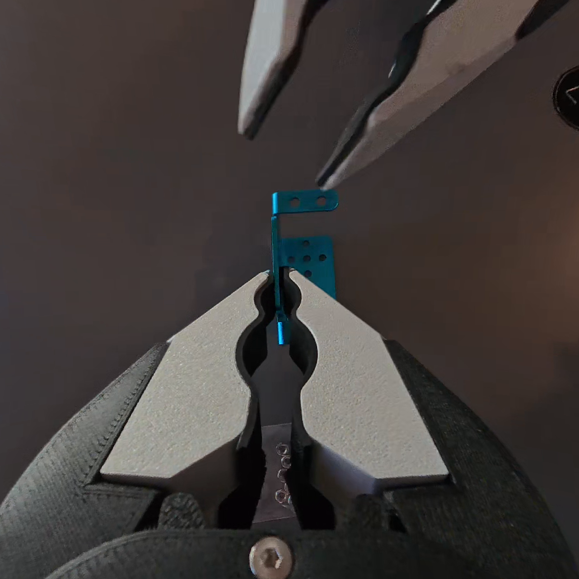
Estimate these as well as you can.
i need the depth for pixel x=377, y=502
58 millimeters
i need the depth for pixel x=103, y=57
199 millimeters
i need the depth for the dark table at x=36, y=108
196 millimeters
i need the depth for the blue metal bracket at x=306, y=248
157 millimeters
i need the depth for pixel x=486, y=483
62 millimeters
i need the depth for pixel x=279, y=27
101 millimeters
